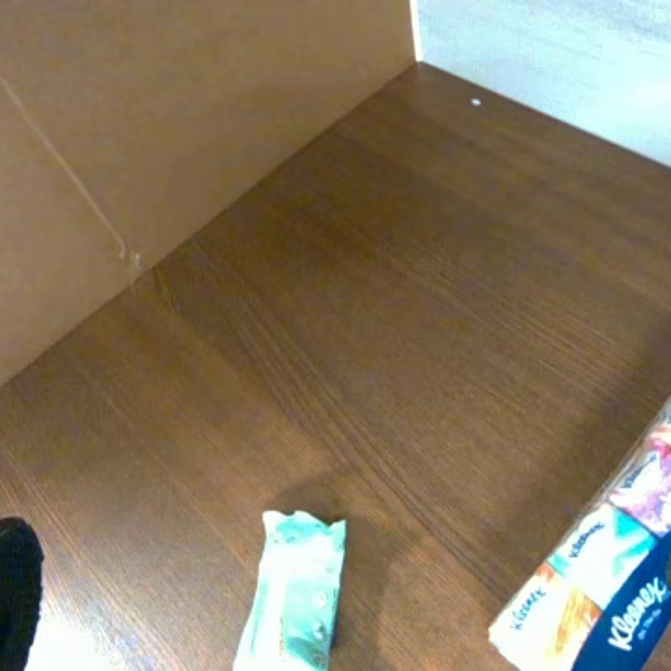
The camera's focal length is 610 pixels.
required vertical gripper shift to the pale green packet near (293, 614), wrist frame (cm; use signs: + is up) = -25.3
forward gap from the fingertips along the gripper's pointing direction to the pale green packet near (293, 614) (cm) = 19.4
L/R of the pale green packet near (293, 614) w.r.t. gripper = left
